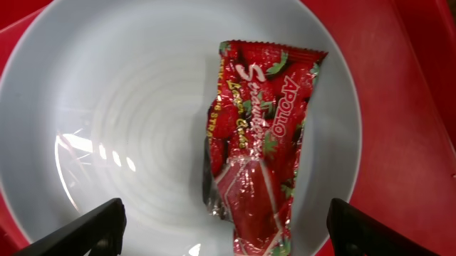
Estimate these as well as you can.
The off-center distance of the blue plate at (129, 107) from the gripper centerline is 5 cm to the left.
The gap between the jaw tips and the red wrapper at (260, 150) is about 4 cm.
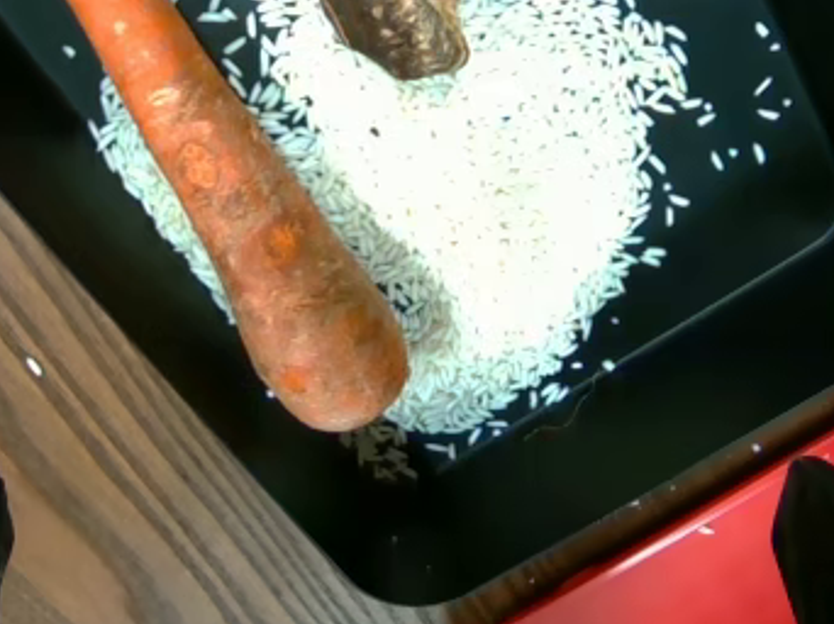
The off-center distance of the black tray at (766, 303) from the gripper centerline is 11 cm to the right.
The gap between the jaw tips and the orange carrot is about 10 cm.
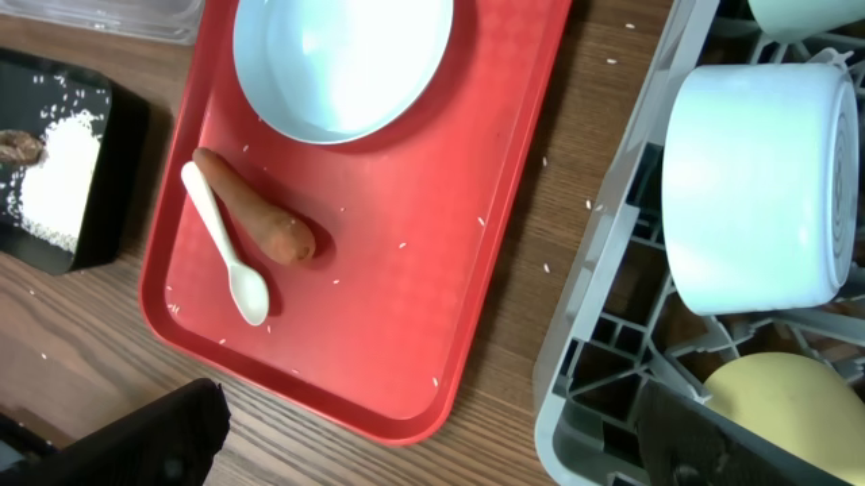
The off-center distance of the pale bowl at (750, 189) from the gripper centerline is 12 cm to the right.
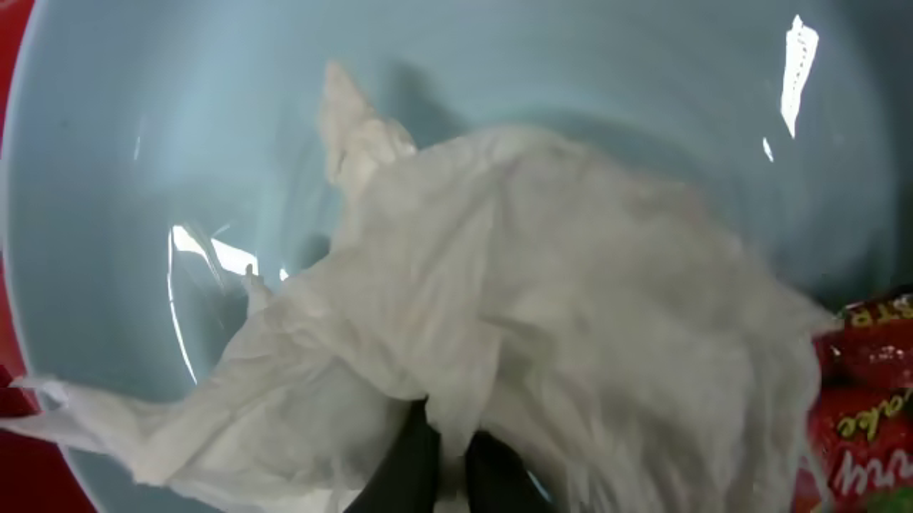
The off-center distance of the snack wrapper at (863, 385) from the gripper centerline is 7 cm to the right.
